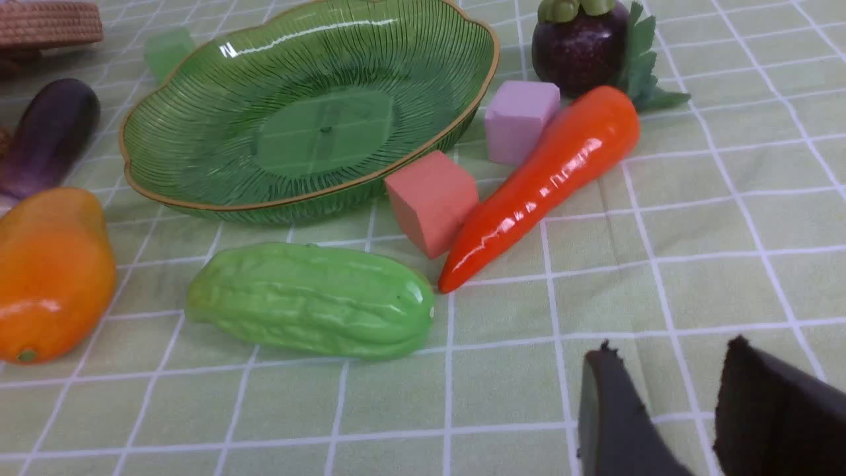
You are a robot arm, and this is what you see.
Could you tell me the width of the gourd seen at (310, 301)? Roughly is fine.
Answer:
5 centimetres.
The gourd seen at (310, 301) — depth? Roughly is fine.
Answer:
25 centimetres.
